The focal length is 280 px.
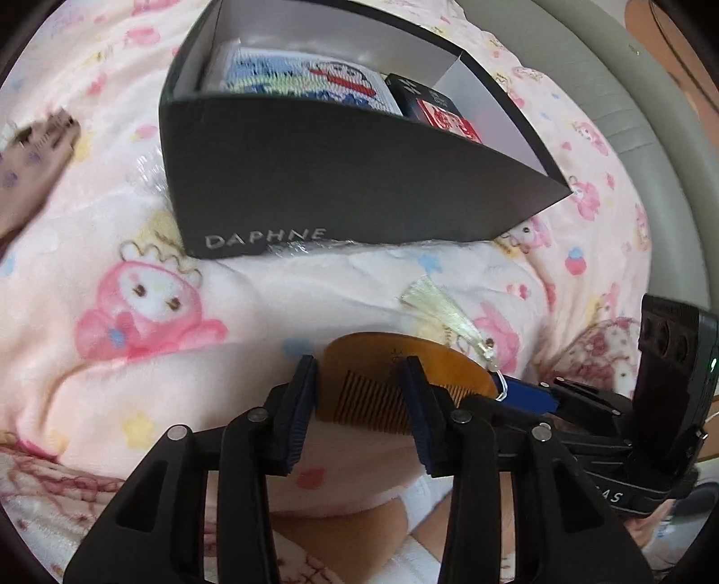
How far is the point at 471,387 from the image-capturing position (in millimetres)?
131

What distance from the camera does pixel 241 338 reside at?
0.439ft

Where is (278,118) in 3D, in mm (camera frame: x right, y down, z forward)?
(-25, -56, 73)

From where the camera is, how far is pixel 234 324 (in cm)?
13.6

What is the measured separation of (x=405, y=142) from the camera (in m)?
0.10

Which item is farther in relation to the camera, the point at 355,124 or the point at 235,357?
the point at 235,357

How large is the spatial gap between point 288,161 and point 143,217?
0.315 ft

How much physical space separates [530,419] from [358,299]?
12.1cm

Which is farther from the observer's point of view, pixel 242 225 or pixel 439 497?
pixel 439 497

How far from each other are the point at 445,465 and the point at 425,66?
1.294 ft

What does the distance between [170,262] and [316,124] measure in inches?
4.08

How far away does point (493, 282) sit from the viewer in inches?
8.72

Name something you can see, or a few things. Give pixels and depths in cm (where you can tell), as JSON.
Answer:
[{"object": "blue cartoon pack", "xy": [306, 77], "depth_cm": 17.2}, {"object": "black DAPHNE box", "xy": [337, 180], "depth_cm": 11.6}, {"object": "half-moon wooden comb", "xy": [373, 355], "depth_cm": 11.8}, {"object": "pale tassel", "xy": [432, 310], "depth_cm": 16.5}, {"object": "brown dotted cloth", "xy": [32, 153]}]

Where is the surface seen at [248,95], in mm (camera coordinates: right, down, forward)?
(-32, -58, 61)

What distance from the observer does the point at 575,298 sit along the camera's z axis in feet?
0.80

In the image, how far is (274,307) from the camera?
150 mm

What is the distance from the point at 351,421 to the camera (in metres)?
0.11

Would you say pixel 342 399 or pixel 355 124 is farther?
pixel 342 399
